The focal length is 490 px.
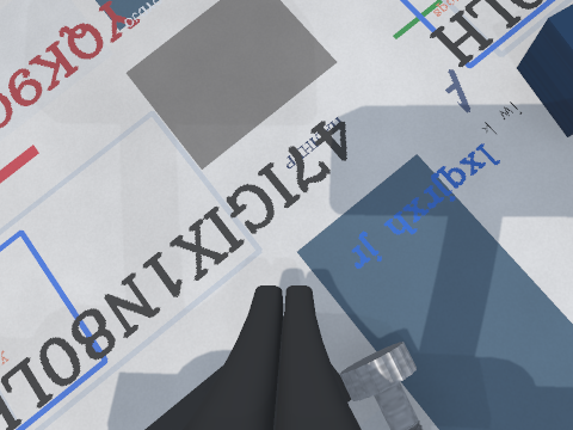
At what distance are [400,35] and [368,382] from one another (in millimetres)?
108

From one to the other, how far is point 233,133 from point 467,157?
0.074 m

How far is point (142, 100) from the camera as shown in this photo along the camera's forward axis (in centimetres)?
16.6

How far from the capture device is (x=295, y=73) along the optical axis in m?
0.159

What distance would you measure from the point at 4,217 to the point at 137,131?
52mm

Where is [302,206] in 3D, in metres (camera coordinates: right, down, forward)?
(0.005, -0.003, 0.150)

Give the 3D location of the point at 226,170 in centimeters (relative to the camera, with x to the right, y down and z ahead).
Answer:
(-1.9, -1.4, 15.6)

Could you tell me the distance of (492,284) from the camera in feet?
0.450

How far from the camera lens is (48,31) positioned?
0.176 metres

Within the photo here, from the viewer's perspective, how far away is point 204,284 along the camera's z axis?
150 mm

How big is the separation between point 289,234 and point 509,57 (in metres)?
0.088

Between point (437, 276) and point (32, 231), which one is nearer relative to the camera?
point (437, 276)

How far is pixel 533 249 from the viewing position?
137 mm

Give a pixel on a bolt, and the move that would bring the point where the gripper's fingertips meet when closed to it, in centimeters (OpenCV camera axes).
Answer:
(383, 382), offset (2.4, 1.9, -0.9)

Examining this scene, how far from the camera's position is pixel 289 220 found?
0.150 metres

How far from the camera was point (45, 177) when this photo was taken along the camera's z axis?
0.166 m
